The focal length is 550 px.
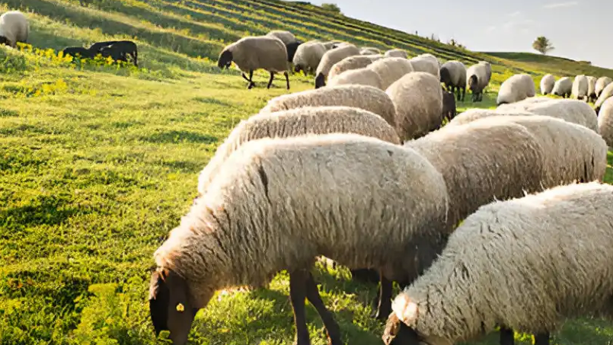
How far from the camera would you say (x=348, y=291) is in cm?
567

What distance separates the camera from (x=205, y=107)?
553 inches

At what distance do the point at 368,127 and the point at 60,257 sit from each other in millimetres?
3605

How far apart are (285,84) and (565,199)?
17747mm

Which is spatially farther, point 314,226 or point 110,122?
point 110,122

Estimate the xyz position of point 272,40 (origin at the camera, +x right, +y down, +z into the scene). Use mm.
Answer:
(-1209, -4914, 20883)

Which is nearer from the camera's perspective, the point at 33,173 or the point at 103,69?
the point at 33,173

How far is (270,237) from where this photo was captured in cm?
431

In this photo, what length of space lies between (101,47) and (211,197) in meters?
16.4

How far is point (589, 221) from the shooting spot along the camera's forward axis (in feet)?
13.4

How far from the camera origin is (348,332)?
4.77 meters

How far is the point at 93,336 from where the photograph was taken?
3875 millimetres

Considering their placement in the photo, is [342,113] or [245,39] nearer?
[342,113]

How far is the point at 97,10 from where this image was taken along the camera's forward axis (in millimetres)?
29353

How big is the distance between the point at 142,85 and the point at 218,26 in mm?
19604

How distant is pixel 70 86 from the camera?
46.1 ft

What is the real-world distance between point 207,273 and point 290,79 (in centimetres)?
2025

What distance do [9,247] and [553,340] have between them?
212 inches

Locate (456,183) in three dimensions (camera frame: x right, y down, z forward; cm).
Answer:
(158, 11, 562)

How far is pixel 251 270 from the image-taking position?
4379 millimetres

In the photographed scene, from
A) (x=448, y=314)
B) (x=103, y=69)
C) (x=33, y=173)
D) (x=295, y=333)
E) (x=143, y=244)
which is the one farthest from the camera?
(x=103, y=69)

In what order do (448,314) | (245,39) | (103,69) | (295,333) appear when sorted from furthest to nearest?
(245,39) → (103,69) → (295,333) → (448,314)

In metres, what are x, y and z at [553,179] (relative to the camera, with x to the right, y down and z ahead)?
(3.01, 0.08, 6.41)
